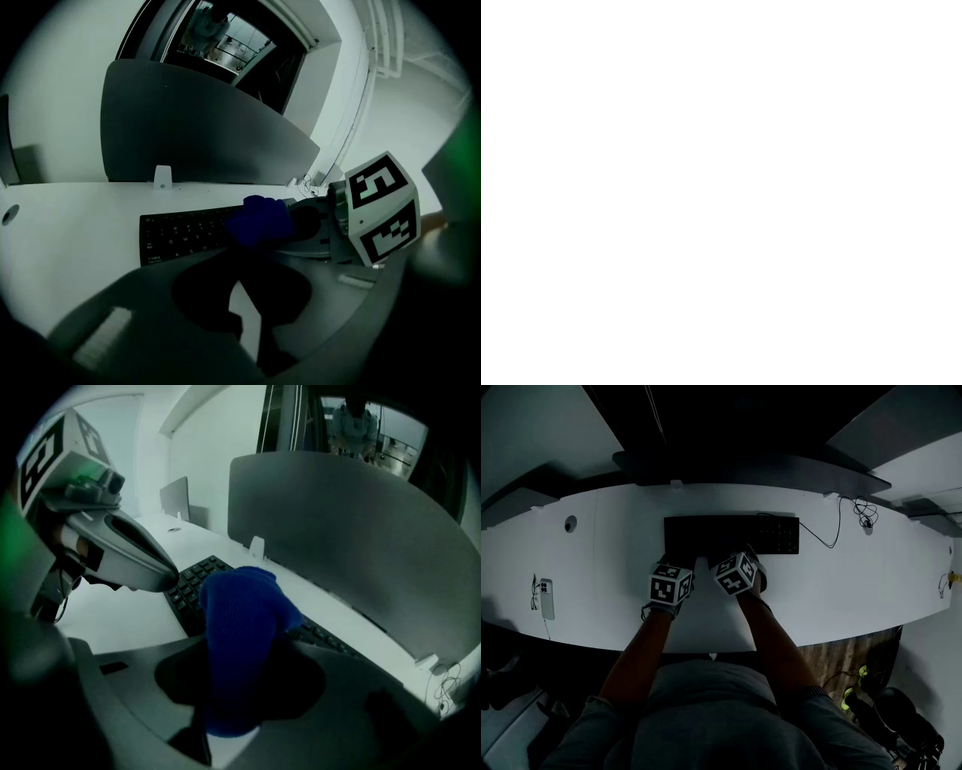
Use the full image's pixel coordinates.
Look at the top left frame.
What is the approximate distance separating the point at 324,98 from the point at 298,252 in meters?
0.751

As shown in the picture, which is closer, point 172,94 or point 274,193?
point 172,94

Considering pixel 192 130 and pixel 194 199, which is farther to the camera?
pixel 194 199

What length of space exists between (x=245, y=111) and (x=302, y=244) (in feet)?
0.920

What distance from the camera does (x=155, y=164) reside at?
210mm

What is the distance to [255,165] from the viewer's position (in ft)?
1.194

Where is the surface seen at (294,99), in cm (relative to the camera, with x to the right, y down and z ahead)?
(35.0, -56.8, 55.6)

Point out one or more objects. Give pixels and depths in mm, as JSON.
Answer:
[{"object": "keys", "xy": [180, 235], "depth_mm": 144}, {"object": "cloth", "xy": [259, 219], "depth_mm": 131}]

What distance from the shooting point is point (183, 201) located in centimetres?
23.9

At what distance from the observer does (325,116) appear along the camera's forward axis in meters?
0.496

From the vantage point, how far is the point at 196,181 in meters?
0.296

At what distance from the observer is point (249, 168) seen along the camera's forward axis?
36.1 centimetres

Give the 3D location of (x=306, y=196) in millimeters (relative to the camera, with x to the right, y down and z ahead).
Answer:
(369, 35, 562)

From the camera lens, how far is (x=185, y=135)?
0.683ft

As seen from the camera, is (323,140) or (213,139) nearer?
(213,139)

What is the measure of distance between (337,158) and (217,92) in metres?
1.610

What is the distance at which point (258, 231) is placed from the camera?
0.426ft

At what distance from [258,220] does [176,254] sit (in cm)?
11.3
